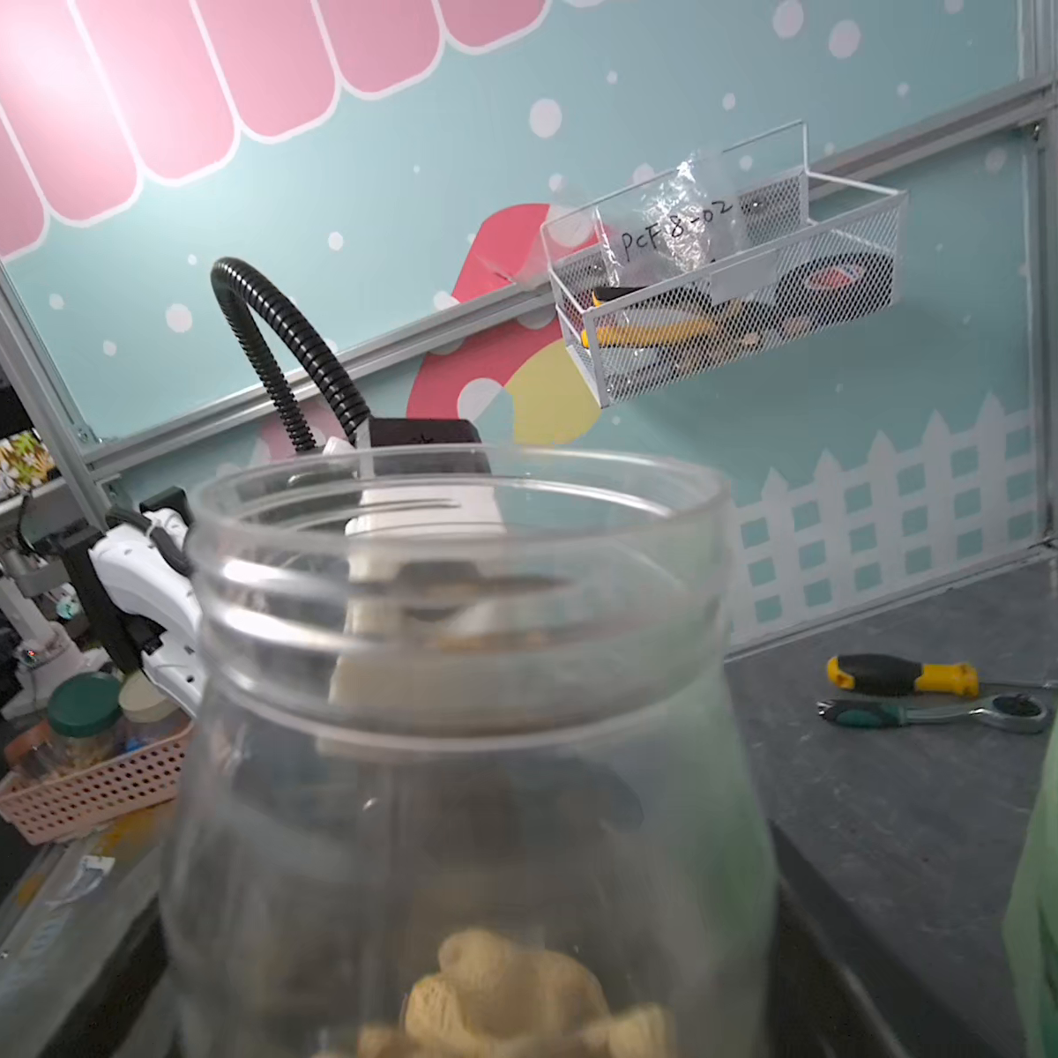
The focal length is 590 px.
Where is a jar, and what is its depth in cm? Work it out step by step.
Location: (85, 714)
Edges: (83, 674), (86, 769)
Apparent size = sqrt((86 - 83)^2 + (769 - 674)^2) = 95 px
Actual size: about 11.1 cm
Distance = focal length * actual size / apparent size = 590 * 11.1 / 95 = 68.9 cm
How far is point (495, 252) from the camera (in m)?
0.600
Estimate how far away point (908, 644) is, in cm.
58.2
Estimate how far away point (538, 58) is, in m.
0.554
